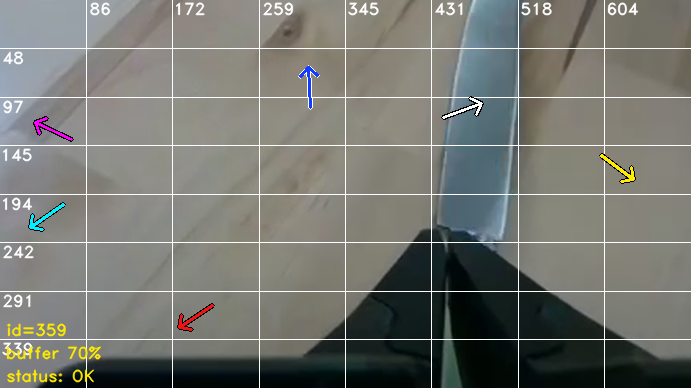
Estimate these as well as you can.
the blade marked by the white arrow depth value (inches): 6
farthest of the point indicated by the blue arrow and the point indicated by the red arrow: point indicated by the blue arrow
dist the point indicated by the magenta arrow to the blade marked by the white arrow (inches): 5
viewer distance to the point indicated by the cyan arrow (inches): 5
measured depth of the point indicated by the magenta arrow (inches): 6
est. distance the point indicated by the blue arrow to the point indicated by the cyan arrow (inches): 3
